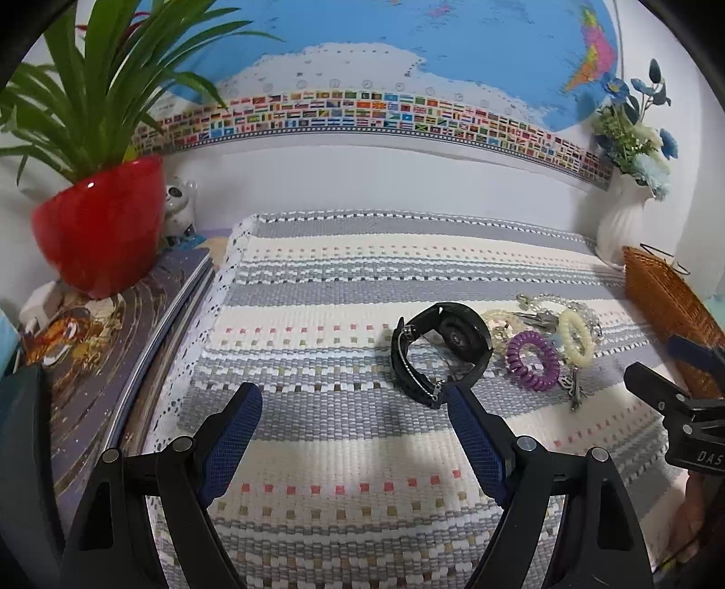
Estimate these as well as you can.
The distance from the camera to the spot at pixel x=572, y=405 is 6 in.
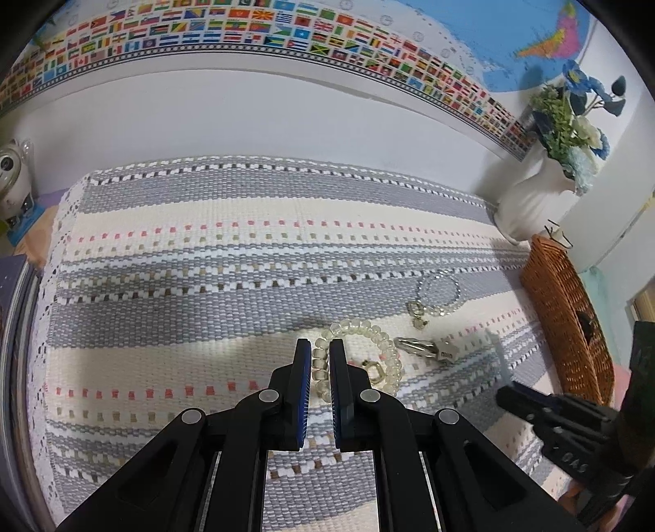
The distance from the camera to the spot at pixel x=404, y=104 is 9 in.
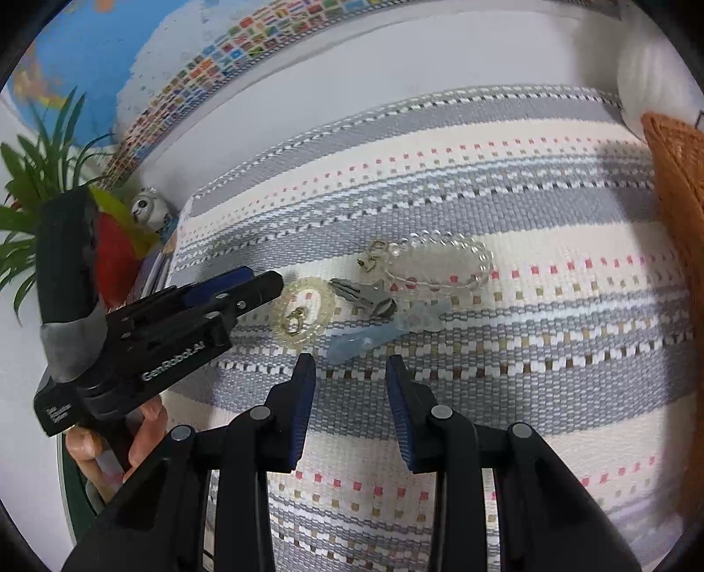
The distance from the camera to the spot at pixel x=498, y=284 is 6 in.
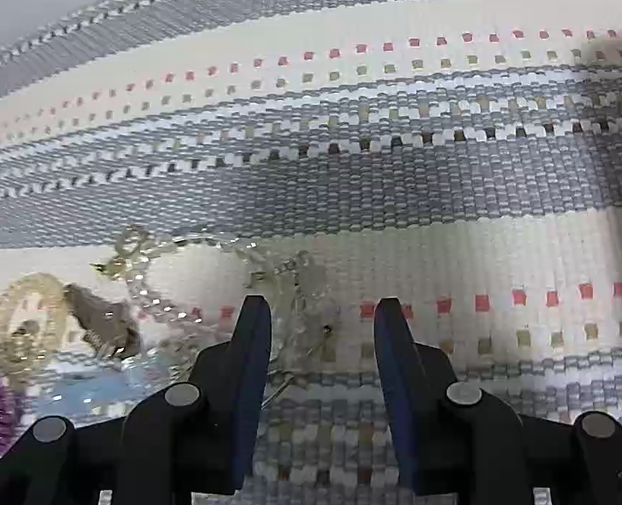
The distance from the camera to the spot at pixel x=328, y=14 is 8 in.
